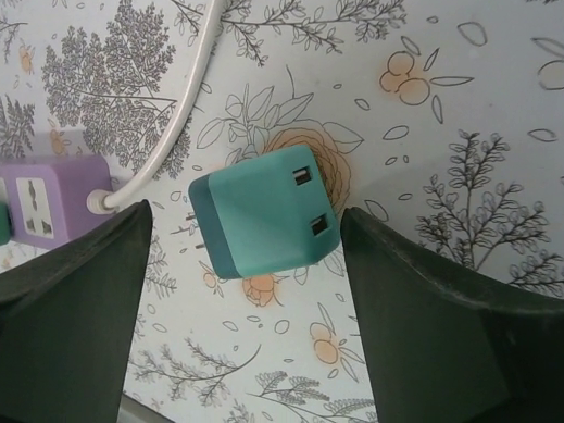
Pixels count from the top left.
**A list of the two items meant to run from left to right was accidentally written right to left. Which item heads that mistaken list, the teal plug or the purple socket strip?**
the teal plug

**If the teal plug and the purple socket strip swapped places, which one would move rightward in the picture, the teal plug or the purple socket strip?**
the purple socket strip

